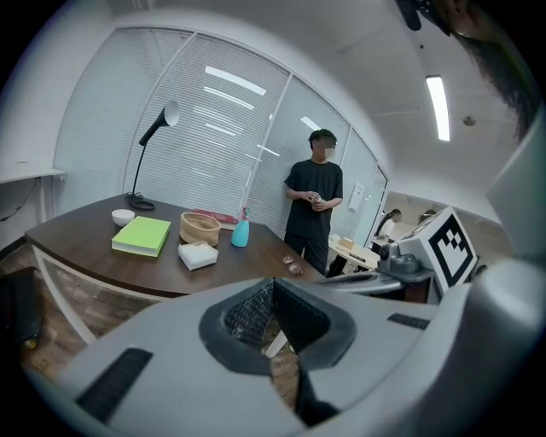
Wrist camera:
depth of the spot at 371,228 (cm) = 259.3
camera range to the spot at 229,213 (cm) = 109.7
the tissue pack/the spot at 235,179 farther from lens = spot at 235,179
